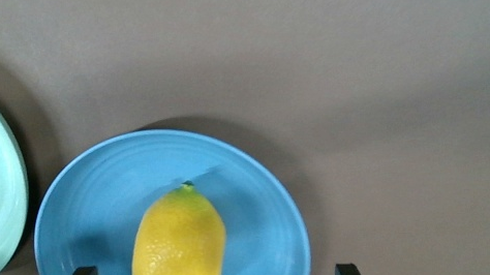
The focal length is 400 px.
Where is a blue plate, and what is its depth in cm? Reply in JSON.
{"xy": [95, 203], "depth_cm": 29.1}
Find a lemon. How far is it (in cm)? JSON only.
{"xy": [181, 237], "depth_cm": 24.4}
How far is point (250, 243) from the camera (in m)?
0.297
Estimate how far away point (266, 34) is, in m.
0.267
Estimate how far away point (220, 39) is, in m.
0.269
